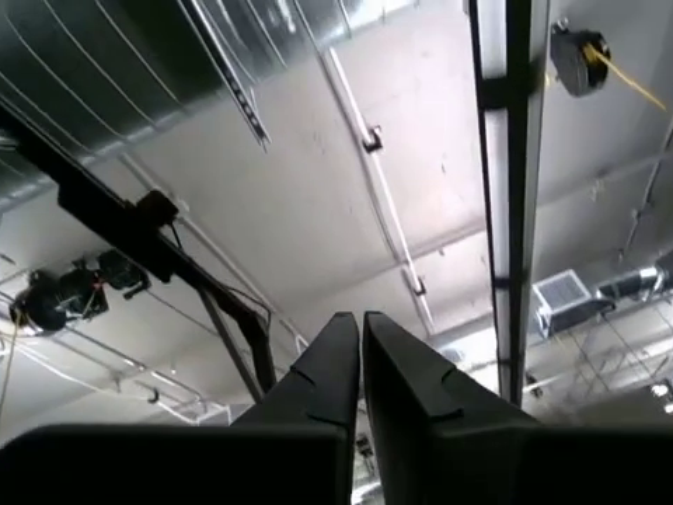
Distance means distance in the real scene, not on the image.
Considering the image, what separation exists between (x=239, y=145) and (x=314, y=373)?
2380 mm

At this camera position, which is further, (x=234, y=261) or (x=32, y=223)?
(x=234, y=261)

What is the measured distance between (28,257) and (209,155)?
1270 mm

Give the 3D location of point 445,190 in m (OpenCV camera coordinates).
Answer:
(0.686, -0.396, 2.914)

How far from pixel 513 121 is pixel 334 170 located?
126.3 cm

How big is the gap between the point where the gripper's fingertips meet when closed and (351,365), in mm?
32

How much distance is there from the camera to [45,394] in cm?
355.3

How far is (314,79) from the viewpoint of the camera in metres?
2.16

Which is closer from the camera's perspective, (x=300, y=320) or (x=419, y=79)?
(x=419, y=79)

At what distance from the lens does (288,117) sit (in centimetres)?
227.8

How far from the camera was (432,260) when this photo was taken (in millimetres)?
3438

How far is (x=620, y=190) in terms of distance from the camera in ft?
11.06

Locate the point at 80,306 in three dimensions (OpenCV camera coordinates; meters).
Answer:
(-1.472, 0.310, 2.512)

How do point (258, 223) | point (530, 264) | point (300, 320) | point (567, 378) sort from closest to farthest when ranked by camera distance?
point (530, 264) < point (258, 223) < point (300, 320) < point (567, 378)

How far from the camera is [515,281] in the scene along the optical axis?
227.9 centimetres

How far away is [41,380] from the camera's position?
134.19 inches

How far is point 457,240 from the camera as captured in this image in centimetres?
334.3

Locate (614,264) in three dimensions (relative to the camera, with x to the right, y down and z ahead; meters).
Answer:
(2.320, 0.100, 3.874)

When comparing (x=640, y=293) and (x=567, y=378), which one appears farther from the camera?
(x=567, y=378)

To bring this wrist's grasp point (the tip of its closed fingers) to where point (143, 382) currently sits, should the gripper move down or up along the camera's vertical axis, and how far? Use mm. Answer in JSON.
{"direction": "down", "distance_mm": 1094}

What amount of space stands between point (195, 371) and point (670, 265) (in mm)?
4183

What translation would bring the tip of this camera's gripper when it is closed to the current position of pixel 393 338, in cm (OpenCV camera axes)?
(0.6, -0.3, -2.3)

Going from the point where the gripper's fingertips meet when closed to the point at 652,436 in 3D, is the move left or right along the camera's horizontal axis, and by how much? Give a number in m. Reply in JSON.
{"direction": "right", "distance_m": 0.020}

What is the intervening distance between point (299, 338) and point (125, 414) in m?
1.83

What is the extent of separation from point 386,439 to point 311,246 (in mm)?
2948

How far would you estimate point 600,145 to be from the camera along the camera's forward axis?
9.838 ft

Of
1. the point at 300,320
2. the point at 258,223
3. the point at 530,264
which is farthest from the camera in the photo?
the point at 300,320
